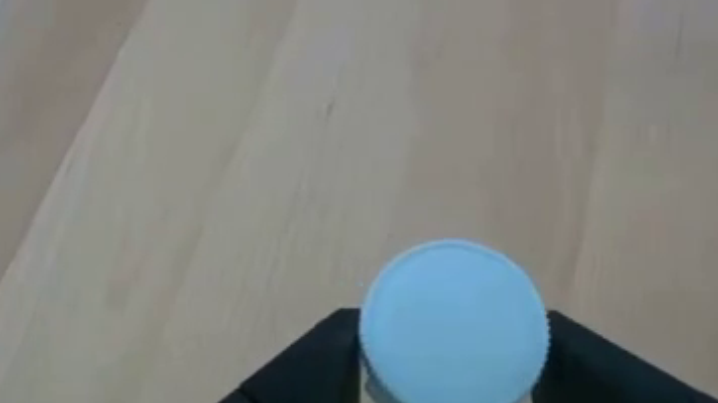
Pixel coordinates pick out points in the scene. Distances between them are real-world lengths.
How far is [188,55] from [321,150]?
5.4 centimetres

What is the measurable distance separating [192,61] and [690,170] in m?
0.142

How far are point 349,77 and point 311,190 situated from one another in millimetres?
37

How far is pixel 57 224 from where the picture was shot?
176 millimetres

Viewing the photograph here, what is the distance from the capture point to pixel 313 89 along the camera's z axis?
0.616 feet

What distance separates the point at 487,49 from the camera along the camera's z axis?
0.188 metres

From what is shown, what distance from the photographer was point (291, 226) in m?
0.169

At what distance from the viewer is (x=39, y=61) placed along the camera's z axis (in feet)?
0.666

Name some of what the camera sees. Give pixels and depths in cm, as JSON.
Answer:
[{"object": "white-capped bottle", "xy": [452, 331], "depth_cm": 9.2}]

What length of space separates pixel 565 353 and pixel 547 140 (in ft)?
0.312

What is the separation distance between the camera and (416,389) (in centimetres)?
8.8

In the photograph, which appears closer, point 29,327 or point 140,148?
point 29,327

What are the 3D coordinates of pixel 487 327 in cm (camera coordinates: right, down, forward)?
(1.8, 1.8, 9.2)

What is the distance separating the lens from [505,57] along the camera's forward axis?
186 mm

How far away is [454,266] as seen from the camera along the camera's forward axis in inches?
3.78

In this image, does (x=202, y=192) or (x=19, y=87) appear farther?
(x=19, y=87)

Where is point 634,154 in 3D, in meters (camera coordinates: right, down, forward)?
(0.072, -0.012, 0.168)
